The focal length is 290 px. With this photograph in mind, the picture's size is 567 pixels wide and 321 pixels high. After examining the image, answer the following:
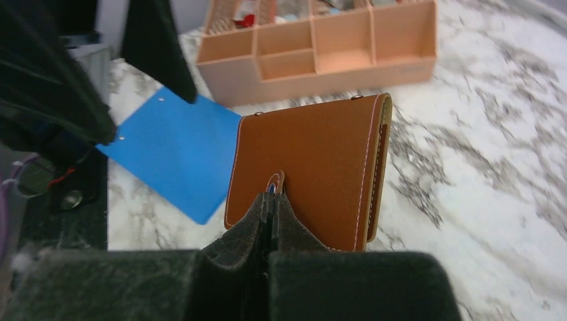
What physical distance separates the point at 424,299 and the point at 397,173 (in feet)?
1.123

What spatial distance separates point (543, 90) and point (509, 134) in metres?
0.091

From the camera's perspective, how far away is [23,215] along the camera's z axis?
0.415 metres

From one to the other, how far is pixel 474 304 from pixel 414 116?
0.231 m

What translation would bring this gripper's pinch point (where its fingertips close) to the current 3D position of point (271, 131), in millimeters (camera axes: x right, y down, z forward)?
(-3, -38, 29)

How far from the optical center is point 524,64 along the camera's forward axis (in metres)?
0.406

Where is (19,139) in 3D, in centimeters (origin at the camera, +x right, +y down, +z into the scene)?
(-33.9, -2.9, 36.5)

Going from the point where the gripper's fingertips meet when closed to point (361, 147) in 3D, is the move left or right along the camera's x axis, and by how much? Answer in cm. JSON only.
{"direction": "right", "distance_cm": 4.0}

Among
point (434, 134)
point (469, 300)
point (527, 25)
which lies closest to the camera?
point (469, 300)

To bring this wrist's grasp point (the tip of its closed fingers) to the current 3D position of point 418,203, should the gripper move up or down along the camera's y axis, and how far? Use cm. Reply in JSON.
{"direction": "down", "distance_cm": 2.8}

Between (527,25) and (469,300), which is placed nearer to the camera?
(469,300)

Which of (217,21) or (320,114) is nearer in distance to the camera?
(320,114)

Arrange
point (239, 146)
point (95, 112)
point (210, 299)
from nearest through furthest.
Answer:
point (210, 299), point (95, 112), point (239, 146)

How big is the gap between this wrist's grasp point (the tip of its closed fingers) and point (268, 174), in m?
0.022

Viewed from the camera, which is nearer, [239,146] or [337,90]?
[239,146]

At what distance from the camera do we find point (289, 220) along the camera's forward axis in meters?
0.104

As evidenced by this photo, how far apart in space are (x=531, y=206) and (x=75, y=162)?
59.8 cm

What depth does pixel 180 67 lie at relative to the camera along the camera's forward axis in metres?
0.225

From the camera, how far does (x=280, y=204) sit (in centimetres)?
12.3

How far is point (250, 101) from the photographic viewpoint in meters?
0.451

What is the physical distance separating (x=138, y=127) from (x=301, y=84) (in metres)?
0.261

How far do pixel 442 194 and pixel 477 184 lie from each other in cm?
4.1

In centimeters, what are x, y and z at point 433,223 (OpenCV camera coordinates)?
(16.1, 6.6, 31.1)

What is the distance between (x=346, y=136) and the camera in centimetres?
14.0

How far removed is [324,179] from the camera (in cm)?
14.0

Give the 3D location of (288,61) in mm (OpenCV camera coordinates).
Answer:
(5, -146, 419)

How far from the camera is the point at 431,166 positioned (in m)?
0.348
